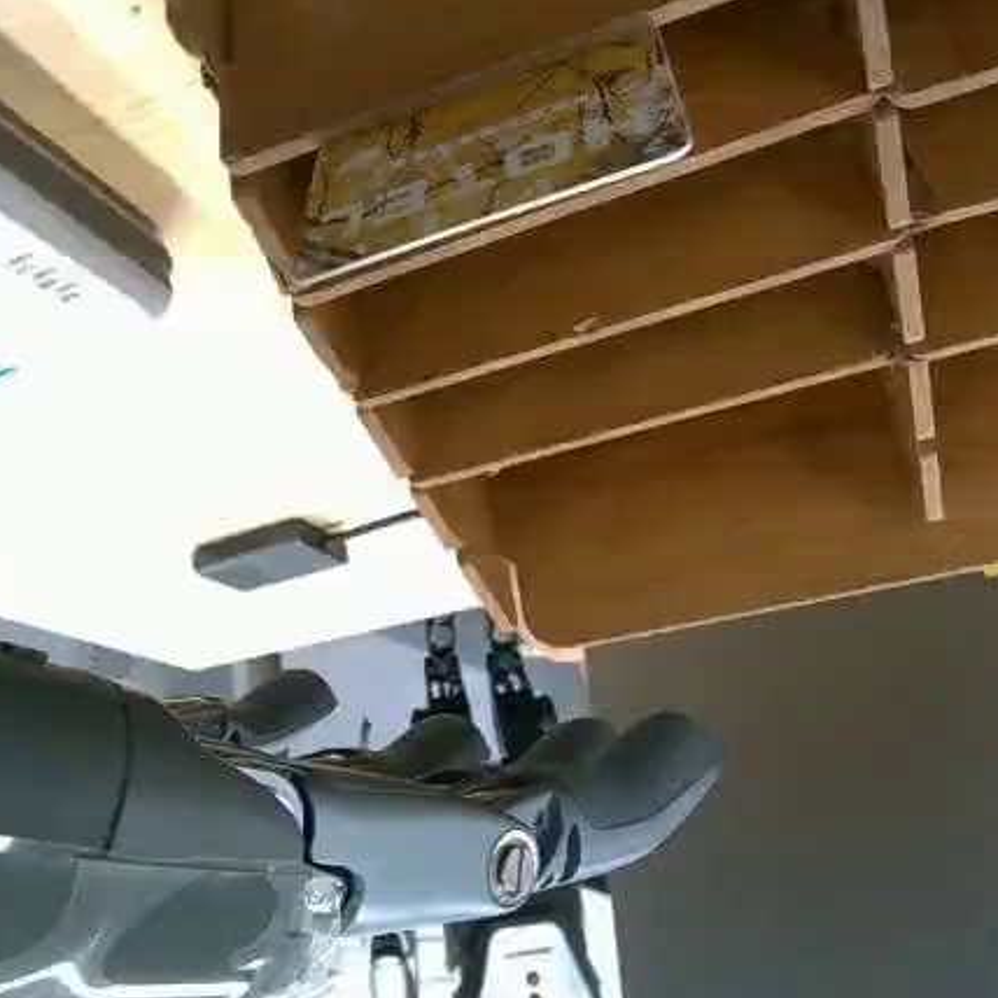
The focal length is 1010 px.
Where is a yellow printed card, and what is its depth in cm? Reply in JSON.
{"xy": [493, 148], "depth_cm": 13.7}
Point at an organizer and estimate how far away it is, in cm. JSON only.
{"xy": [950, 318], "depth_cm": 18.5}
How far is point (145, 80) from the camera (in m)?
0.250
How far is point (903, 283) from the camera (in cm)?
17.5
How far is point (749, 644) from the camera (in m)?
0.359
